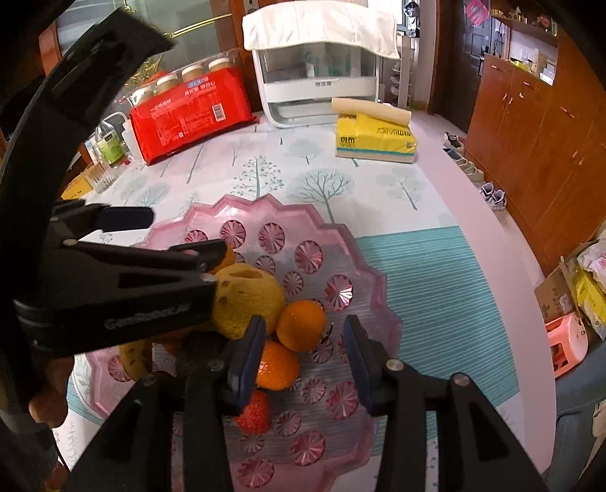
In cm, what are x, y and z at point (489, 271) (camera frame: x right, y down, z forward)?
(22.9, 1.4, 21.9)

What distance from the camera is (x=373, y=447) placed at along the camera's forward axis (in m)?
0.14

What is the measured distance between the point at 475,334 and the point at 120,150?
909 millimetres

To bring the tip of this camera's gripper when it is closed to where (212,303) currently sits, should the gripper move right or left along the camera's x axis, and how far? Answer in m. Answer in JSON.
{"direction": "left", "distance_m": 0.040}

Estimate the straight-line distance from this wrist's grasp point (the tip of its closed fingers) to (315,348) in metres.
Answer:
0.06

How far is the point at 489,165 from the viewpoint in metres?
1.30

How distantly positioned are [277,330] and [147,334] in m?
0.10

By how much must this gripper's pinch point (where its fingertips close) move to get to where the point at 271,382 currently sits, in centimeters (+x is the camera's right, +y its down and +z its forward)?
(-2.4, 5.1, 1.8)

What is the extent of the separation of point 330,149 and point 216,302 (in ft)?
1.11

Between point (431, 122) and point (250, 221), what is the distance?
292.3 cm

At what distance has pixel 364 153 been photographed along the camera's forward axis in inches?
13.54

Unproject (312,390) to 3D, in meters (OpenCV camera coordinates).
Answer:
(0.007, 0.100, 0.158)

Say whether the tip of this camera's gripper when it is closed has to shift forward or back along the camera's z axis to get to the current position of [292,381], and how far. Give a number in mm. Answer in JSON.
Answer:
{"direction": "forward", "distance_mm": 24}

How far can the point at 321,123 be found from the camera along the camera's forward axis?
445 millimetres

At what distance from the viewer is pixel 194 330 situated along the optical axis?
159 millimetres

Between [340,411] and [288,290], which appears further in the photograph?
[288,290]

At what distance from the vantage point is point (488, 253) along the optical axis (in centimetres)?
23.2

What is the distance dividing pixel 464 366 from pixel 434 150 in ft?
1.30

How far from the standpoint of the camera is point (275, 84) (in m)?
0.35

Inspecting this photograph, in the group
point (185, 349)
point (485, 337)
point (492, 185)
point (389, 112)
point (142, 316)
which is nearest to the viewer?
point (142, 316)

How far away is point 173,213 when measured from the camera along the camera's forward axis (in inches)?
12.86

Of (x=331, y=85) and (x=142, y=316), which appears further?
(x=331, y=85)

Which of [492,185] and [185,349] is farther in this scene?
[492,185]

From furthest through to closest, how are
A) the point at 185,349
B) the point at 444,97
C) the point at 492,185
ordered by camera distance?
the point at 444,97 > the point at 492,185 > the point at 185,349

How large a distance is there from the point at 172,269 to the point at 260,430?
124 millimetres

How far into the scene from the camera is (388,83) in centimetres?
216.7

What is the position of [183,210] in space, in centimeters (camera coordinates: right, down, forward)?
(-19.2, -7.9, 32.6)
